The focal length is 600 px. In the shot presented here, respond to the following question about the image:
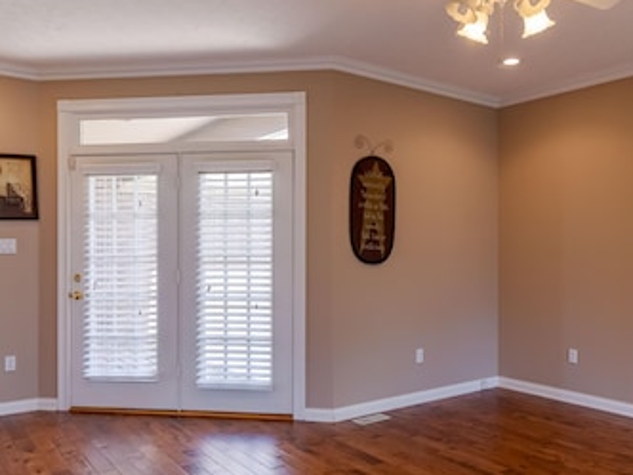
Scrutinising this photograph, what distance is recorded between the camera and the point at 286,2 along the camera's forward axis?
3.50 meters

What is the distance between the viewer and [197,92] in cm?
470

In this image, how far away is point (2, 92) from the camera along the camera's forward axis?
485 centimetres

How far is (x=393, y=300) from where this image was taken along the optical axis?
4.78 meters

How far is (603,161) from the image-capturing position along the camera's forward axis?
4561mm

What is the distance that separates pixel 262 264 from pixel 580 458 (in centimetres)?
254

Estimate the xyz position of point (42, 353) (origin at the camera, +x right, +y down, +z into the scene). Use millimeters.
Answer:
(-2085, 903, 4897)

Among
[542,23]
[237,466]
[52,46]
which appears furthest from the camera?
[52,46]

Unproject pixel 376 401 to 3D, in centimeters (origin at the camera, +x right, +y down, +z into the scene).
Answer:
(48, 128, 464)

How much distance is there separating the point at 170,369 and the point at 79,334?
0.76m

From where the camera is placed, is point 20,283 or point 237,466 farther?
point 20,283

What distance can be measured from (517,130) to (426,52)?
58.4 inches

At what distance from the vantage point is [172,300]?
15.4ft

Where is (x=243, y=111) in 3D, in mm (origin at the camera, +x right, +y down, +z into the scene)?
(-536, -950, 4668)

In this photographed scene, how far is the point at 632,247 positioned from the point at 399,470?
2.47 meters

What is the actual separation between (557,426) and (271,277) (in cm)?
235

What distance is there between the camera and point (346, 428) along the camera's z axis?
13.9ft

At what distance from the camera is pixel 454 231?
515 cm

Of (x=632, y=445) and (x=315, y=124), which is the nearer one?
(x=632, y=445)

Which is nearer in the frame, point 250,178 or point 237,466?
point 237,466

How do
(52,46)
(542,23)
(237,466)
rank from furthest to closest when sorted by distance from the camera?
(52,46) > (237,466) > (542,23)

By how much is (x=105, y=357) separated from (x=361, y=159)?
247 cm

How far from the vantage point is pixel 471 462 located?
350 centimetres
